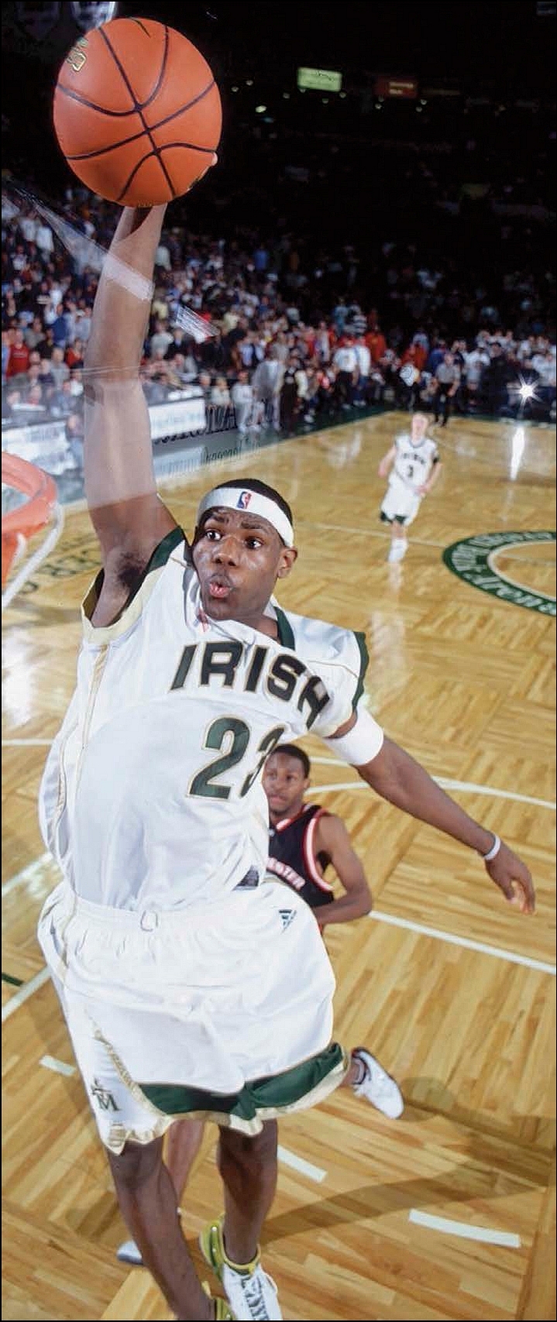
What's the distance from my viewpoint to the white headband (m)? About 2.17 m.
Determine whether the white basketball shorts at 194,1009 is narrower than 1 m. (yes/no) Yes.
depth of the white basketball shorts at 194,1009
(in m) About 2.39 m.
